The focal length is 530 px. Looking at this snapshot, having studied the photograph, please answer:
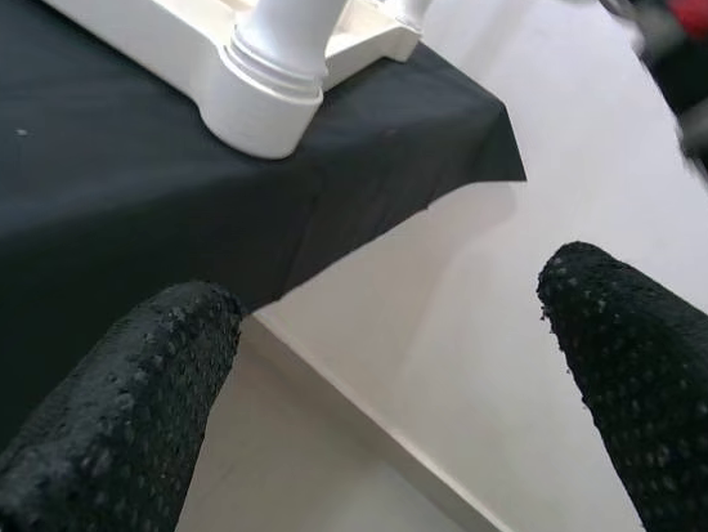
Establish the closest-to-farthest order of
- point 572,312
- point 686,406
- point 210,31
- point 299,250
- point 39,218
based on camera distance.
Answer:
point 686,406, point 572,312, point 39,218, point 210,31, point 299,250

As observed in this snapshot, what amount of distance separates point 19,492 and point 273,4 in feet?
0.779

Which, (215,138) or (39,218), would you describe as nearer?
(39,218)

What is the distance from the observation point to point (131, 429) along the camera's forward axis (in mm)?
62

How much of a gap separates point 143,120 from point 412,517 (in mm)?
882

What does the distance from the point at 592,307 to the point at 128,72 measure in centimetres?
27.8

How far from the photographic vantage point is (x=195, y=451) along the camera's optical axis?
8.1cm

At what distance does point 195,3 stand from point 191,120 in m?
0.065

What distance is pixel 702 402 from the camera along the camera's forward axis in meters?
0.062

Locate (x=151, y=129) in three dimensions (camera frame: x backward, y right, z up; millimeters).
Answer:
(-258, -101, 68)

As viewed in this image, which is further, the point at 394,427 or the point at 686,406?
the point at 394,427

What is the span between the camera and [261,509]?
2.701 ft

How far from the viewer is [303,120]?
0.282m

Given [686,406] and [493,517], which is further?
[493,517]

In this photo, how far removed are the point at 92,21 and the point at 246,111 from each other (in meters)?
0.110

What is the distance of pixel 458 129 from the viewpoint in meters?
0.565

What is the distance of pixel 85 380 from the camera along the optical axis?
0.212 feet

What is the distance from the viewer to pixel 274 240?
335mm

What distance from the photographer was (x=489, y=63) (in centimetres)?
67.0

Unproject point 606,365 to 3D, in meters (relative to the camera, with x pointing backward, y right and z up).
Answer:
(-0.080, 0.039, -0.015)

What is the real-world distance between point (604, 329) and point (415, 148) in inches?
16.30

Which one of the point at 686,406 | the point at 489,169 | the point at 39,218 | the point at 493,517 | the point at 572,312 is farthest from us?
the point at 493,517

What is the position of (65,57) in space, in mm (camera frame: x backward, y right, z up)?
(-264, -147, 106)
